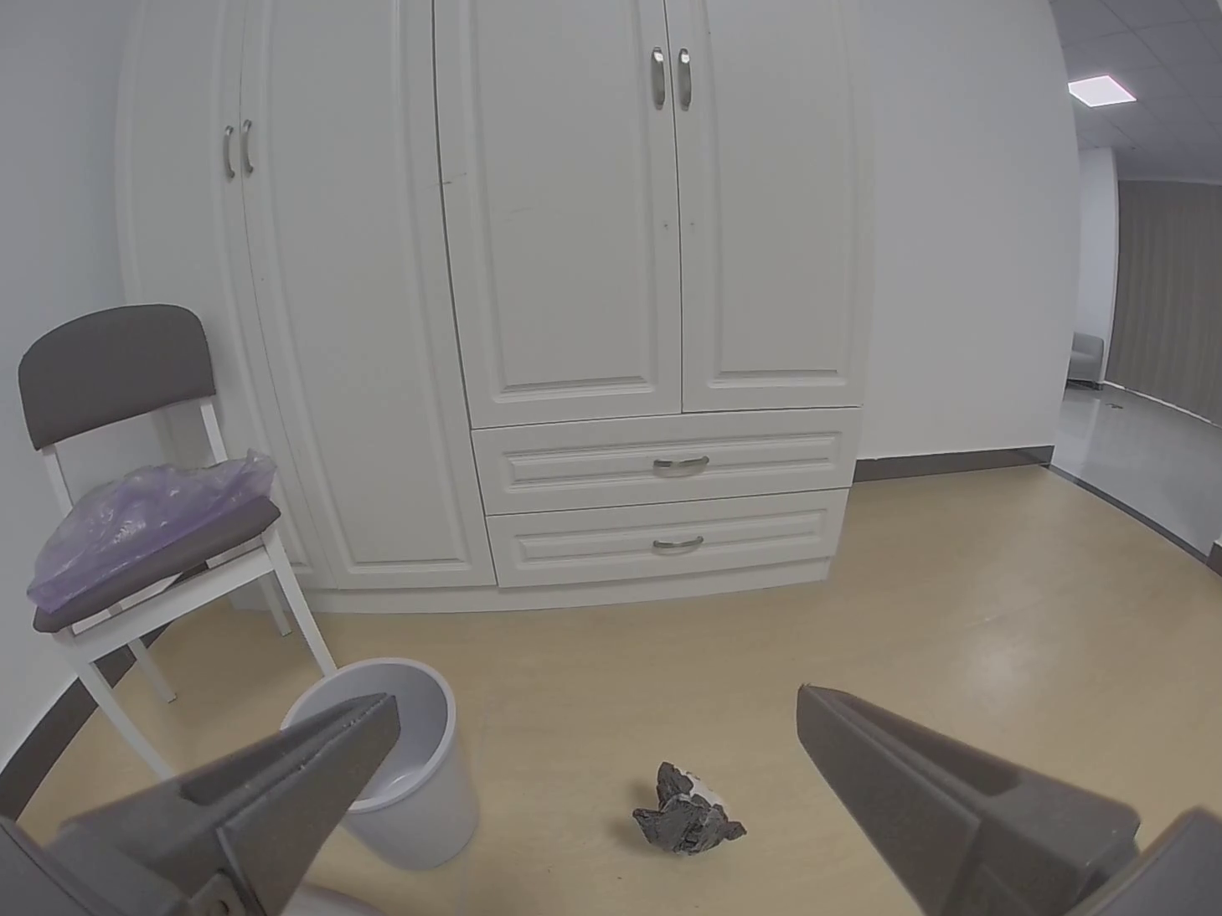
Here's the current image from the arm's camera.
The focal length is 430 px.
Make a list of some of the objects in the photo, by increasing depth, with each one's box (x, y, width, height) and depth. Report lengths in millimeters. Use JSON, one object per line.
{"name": "white trash can", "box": [282, 658, 195, 212], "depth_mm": 384}
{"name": "crumpled black plastic bag", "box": [632, 762, 114, 93], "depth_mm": 411}

